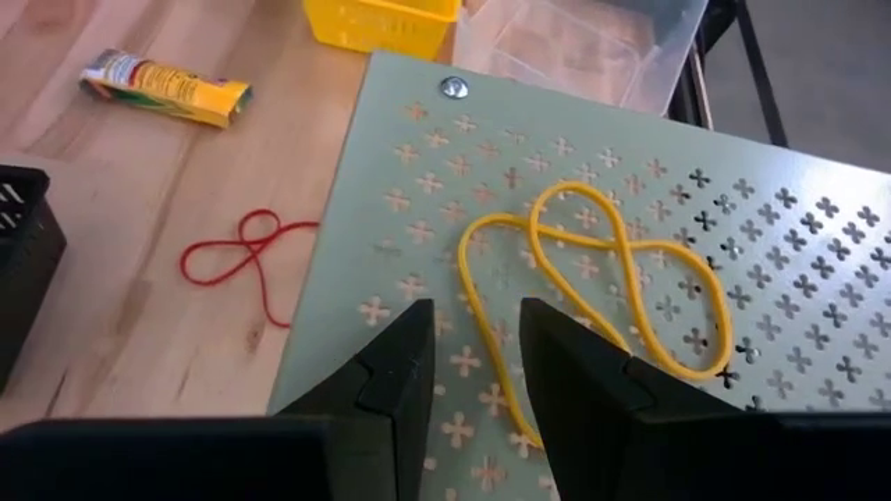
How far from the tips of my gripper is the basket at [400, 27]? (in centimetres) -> From the end effector fingertips to the basket at [400, 27] it is 27.0 cm.
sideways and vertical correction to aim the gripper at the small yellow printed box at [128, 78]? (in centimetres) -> The in-plane displacement between the gripper axis and the small yellow printed box at [128, 78] amounts to 20.6 cm to the left and 5.6 cm up.
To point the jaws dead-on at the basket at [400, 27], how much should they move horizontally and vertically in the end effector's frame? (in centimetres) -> To center the basket at [400, 27] on the tool axis, the gripper moves 4.1 cm to the left and 8.9 cm up.
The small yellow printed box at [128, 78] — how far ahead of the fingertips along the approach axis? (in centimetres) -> Along the tool axis, the small yellow printed box at [128, 78] sits beyond the tool tip by 20.2 cm.
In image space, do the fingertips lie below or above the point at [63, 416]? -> The fingertips appear above the point at [63, 416] in the photo.
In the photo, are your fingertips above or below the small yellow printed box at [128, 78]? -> In the photo, the fingertips are below the small yellow printed box at [128, 78].
